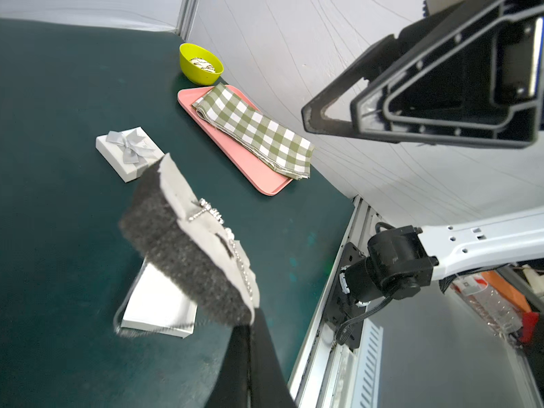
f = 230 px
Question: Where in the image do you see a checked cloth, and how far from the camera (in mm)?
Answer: (254, 130), 566 millimetres

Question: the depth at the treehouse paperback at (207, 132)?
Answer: I can't answer that: there isn't a treehouse paperback in the photo.

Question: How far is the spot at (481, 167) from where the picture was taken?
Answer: 557 millimetres

